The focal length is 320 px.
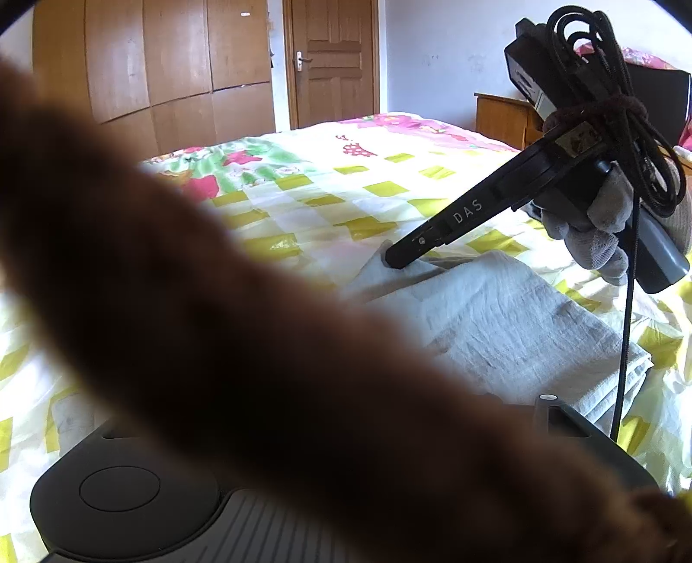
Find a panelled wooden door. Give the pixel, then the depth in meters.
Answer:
(333,60), 2.388 meters

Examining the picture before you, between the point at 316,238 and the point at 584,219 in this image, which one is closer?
the point at 584,219

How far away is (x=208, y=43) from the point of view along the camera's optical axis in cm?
147.8

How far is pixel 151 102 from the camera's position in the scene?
1535 millimetres

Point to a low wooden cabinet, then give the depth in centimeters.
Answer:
(501, 115), 132.8 centimeters

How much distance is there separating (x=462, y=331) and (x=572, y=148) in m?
0.157

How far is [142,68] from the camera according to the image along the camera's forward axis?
136.5 centimetres

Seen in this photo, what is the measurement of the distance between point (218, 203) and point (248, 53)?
197.1 cm

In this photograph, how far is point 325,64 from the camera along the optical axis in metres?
2.386

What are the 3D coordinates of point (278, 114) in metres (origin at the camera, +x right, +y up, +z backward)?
(-0.597, 1.610, -2.466)

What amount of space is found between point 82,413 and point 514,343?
32.5cm

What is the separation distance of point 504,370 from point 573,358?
6.6 cm

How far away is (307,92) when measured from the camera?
2475 millimetres

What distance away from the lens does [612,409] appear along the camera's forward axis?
0.524 ft

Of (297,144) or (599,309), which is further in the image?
(297,144)

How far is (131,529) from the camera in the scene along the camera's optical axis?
0.119ft

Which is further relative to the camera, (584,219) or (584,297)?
(584,297)

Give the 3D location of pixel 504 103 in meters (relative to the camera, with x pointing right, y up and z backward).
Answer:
(0.801, 0.990, -1.282)

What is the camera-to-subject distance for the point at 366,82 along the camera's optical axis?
2.657m
